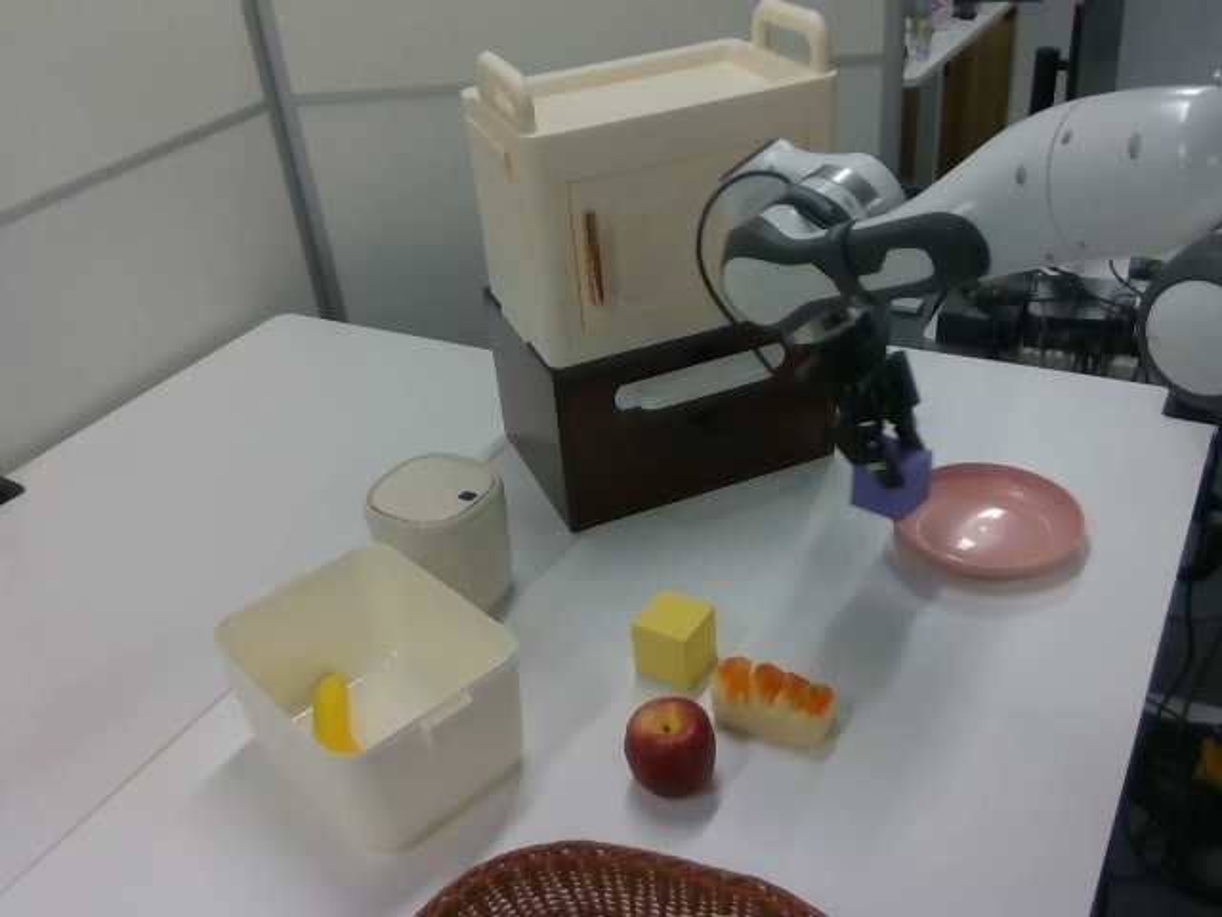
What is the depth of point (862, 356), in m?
1.103
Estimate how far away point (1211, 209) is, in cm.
70.1
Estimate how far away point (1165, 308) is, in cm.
66.6
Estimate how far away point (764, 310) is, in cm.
96.5
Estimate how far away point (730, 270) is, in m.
0.968
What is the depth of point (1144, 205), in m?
0.718
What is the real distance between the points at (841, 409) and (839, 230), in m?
0.272
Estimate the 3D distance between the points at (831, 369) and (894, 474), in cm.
13.0
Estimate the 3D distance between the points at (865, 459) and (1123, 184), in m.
0.449
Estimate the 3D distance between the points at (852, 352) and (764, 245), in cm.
20.7
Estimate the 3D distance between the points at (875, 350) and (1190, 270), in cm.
46.0
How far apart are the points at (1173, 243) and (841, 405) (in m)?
0.426
